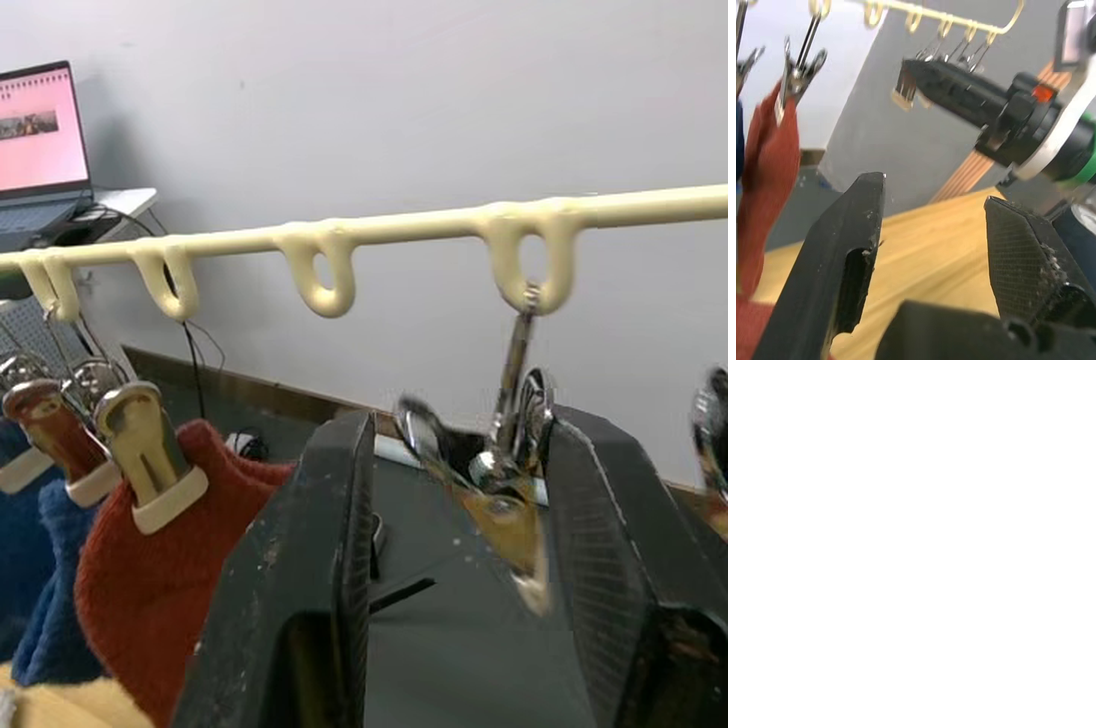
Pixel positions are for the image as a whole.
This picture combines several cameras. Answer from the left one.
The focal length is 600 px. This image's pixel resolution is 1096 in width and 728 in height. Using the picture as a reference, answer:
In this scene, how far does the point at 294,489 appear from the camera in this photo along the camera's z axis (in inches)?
3.01

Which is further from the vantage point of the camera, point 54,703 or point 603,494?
point 54,703

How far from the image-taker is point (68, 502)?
0.549 ft

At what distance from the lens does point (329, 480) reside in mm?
77

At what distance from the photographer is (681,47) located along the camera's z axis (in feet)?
2.075

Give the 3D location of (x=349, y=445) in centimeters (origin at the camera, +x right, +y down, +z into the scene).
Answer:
(-0.2, 1.2, 8.5)

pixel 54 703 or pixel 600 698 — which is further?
pixel 54 703

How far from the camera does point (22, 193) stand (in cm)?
114.7

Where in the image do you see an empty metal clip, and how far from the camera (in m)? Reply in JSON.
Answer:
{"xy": [502, 470], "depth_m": 0.103}

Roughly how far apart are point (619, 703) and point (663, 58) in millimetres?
768

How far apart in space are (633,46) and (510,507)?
0.731 meters

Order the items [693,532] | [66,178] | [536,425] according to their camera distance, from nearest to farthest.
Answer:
[693,532]
[536,425]
[66,178]

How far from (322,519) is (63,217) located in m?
1.145

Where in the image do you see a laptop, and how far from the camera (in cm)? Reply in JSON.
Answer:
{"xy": [17, 146], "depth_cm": 113.5}

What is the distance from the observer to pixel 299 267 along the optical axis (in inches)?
4.44

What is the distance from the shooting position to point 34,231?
3.356ft

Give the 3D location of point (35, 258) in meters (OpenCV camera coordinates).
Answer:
(-0.073, -0.023, 0.136)

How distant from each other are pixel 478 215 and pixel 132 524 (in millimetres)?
113

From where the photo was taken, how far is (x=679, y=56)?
640mm
